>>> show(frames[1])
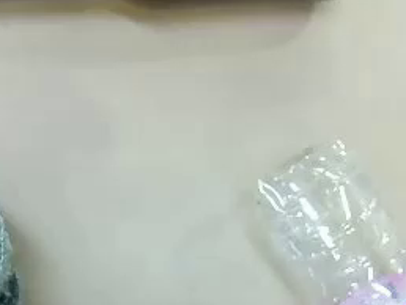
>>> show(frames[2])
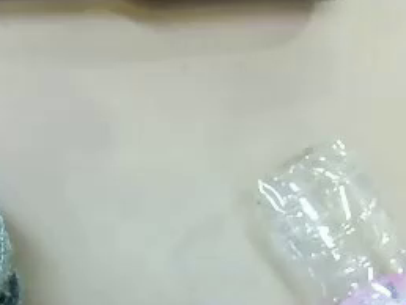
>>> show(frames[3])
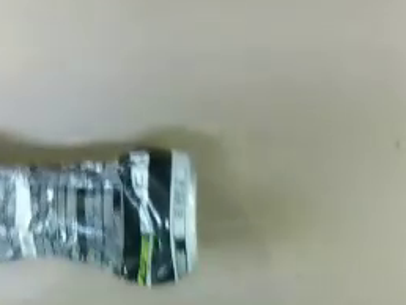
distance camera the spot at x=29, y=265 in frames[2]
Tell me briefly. The spot at x=29, y=265 in frames[2] sits about 24.6 cm away.
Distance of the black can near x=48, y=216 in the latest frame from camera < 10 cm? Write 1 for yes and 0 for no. 0
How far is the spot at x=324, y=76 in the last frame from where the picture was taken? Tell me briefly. I'd say 27.6 cm.
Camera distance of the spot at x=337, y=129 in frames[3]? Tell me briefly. About 27.9 cm.
